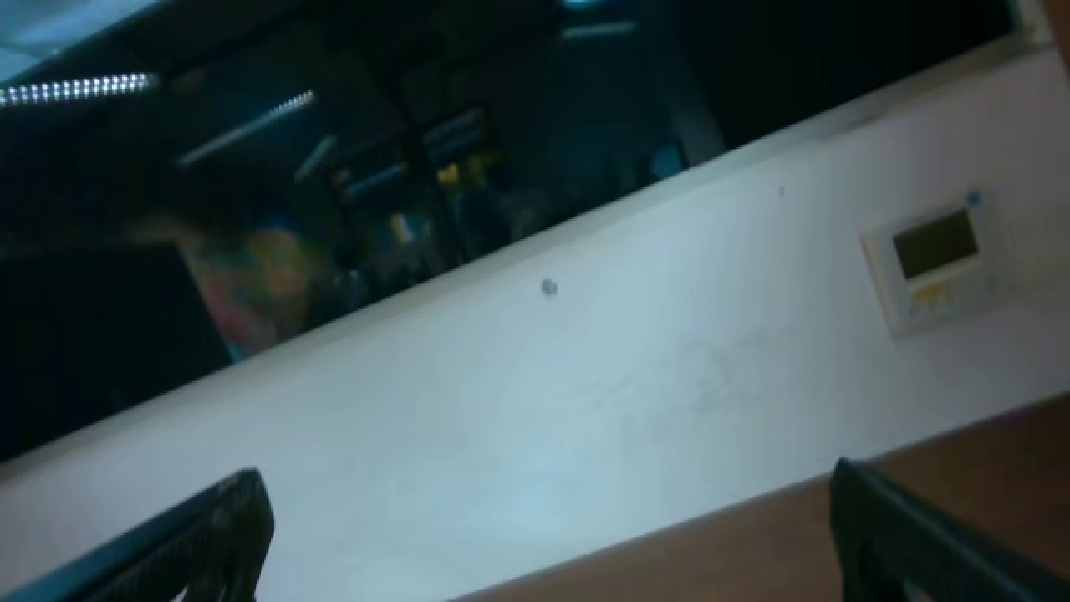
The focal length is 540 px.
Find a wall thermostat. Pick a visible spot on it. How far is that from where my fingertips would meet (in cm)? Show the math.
Where the fingertips would meet: at (529, 498), depth ≈ 9.5 cm
Wall thermostat: at (933, 253), depth ≈ 58.3 cm
Forward = object depth − fingertip depth = 58.3 − 9.5 = 48.8 cm
Right of the fingertips ≈ 43.8 cm
Down from the fingertips ≈ -8.5 cm
Distance = √(forward² + right² + down²) = √(48.8² + 43.8² + (-8.5)²) = 66.1 cm
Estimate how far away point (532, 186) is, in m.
0.645
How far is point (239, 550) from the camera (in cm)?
8.5
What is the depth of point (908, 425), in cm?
62.6
